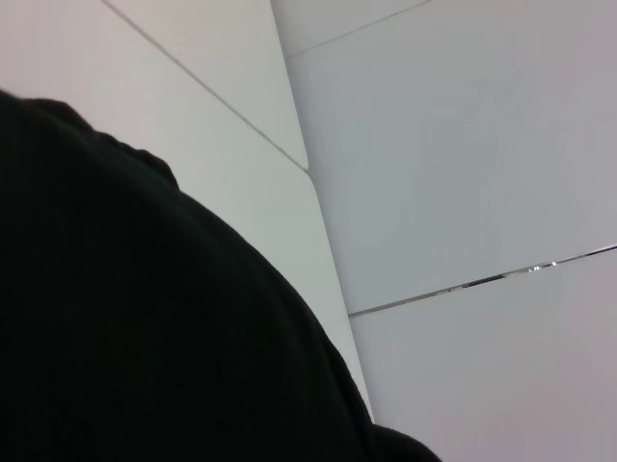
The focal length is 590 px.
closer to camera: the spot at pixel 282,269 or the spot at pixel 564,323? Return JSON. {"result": "spot at pixel 282,269"}
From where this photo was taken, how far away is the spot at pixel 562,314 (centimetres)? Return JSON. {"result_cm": 67.0}
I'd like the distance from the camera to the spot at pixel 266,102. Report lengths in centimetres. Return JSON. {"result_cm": 65.9}
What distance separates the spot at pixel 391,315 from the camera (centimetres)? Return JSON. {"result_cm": 72.7}
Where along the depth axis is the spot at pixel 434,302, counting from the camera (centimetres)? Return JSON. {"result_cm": 71.4}
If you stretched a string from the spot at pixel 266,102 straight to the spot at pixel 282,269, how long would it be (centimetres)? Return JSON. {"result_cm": 21.3}
